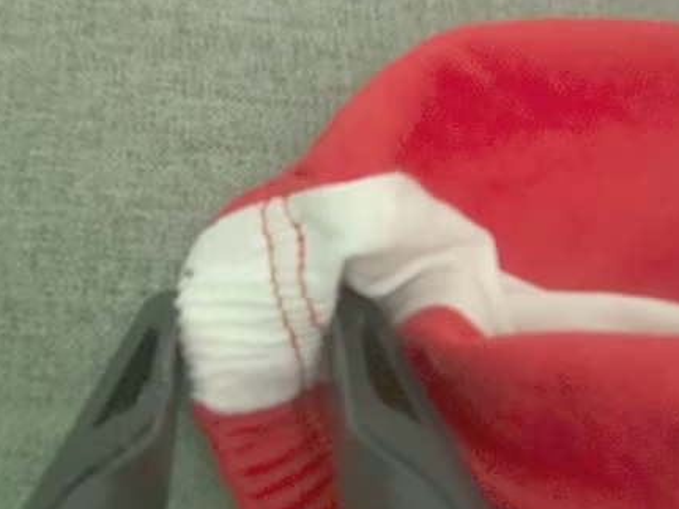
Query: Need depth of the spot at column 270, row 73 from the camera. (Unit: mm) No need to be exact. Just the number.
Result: 120
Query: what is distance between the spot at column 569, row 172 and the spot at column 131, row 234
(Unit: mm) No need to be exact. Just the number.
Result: 62
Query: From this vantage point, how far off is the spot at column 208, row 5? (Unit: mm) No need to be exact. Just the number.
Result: 122
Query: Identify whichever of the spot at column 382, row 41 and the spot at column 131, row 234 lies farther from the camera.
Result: spot at column 382, row 41
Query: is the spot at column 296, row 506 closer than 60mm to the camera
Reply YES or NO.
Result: NO
